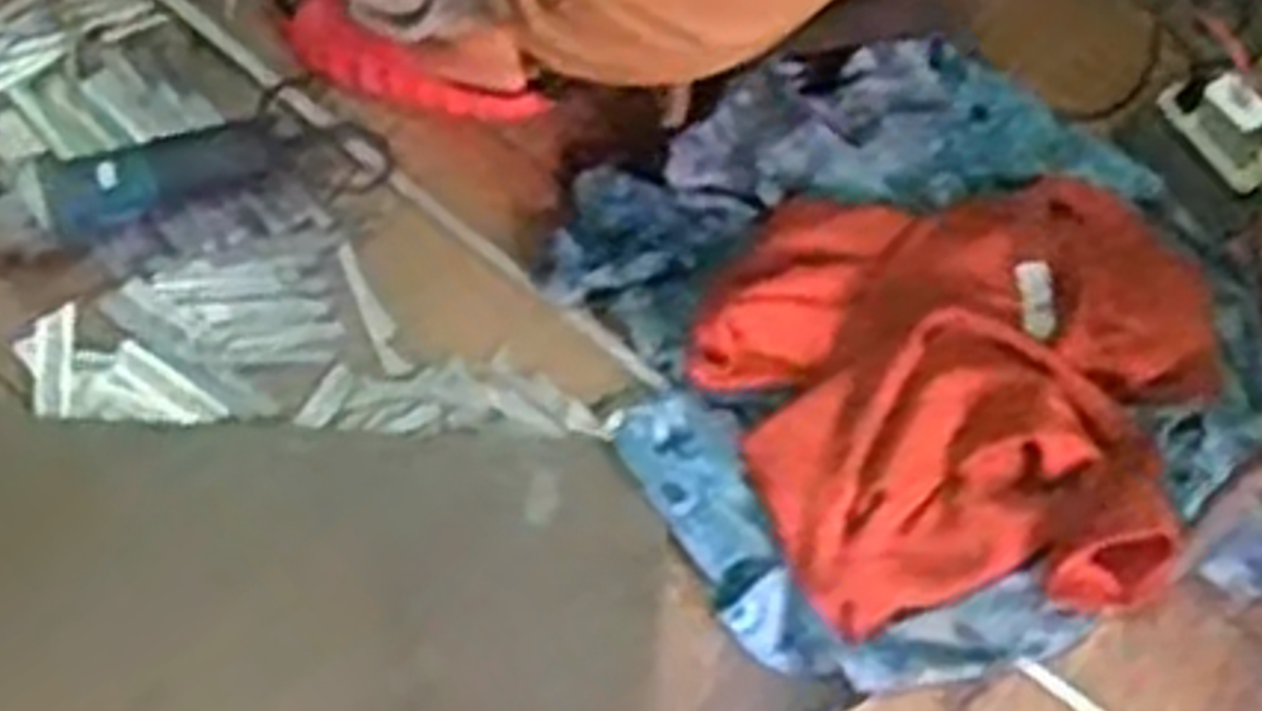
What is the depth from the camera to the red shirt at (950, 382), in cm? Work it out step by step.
Edges: (684, 375), (1221, 375)
True size across the line of sight ≈ 39.8 cm
Apparent size = 1221 - 684 = 537 px
Focal length ≈ 1900 px
Depth = focal length × true size / apparent size = 1900 × 39.8 / 537 = 140.8 cm
